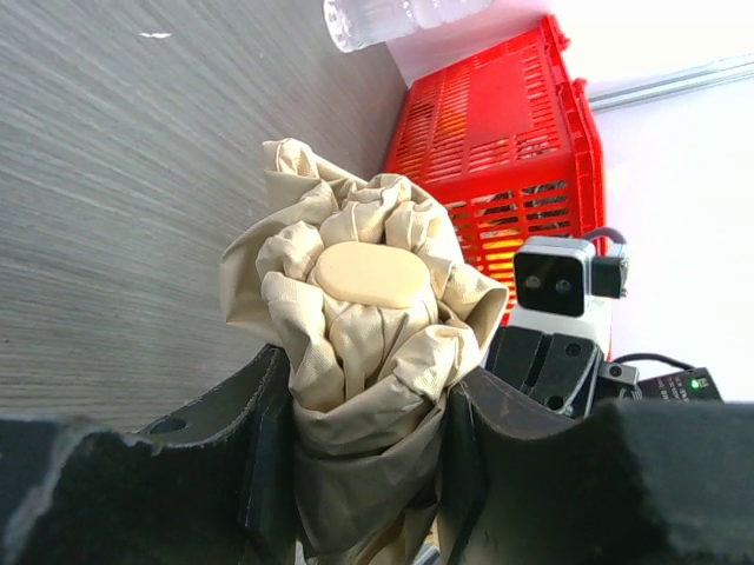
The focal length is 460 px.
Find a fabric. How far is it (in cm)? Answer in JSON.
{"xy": [375, 367], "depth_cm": 9.6}
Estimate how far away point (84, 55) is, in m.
0.209
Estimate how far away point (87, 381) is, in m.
0.190
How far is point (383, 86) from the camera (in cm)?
64.6
